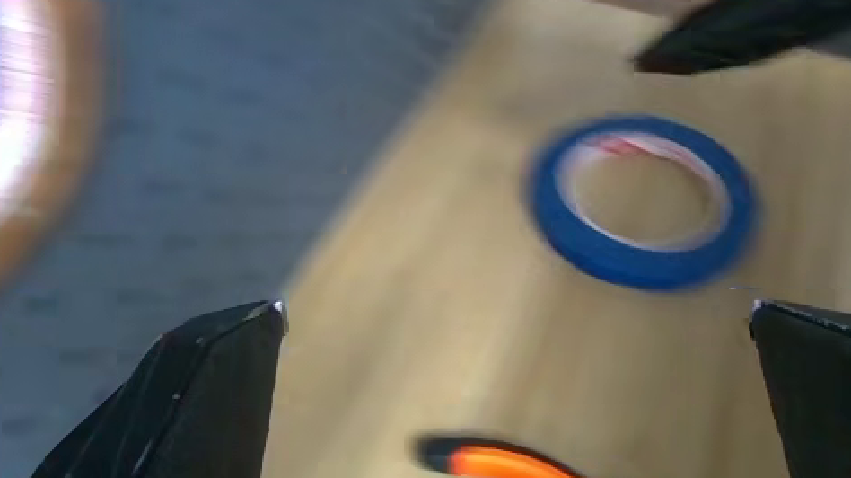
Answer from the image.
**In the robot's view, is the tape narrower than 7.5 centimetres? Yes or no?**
No.

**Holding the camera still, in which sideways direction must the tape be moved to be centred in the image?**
left

